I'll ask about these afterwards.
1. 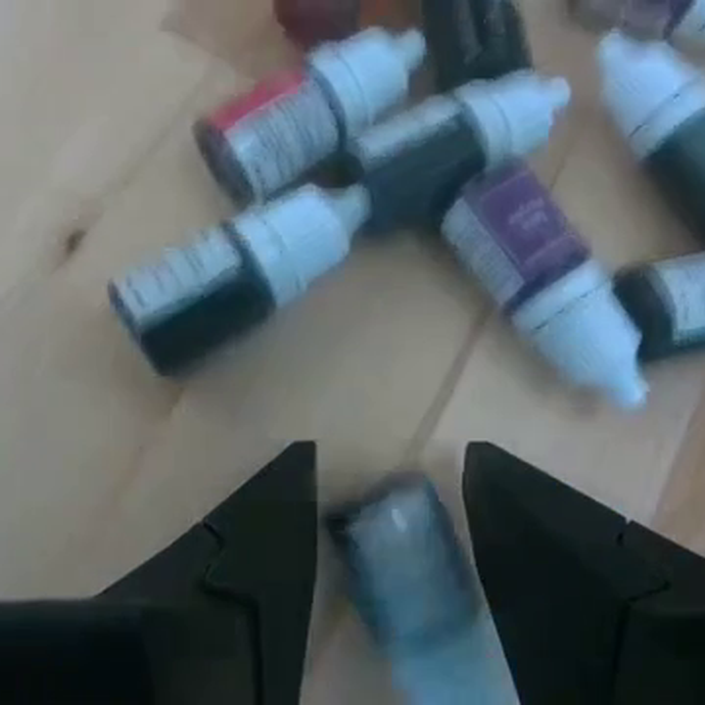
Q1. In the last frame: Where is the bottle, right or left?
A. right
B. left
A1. B

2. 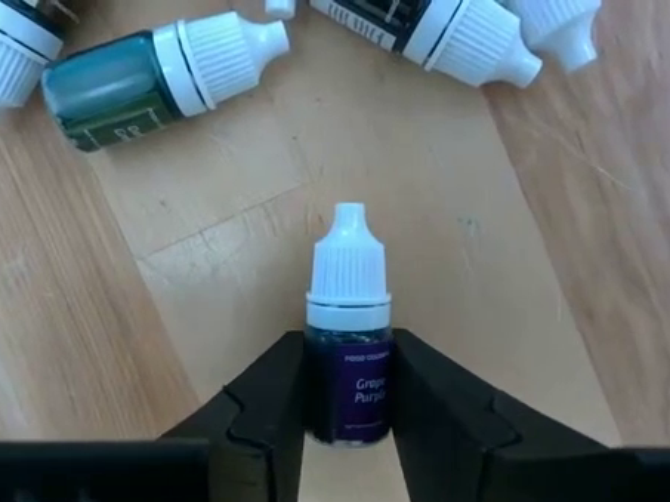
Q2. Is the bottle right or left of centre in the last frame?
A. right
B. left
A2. B

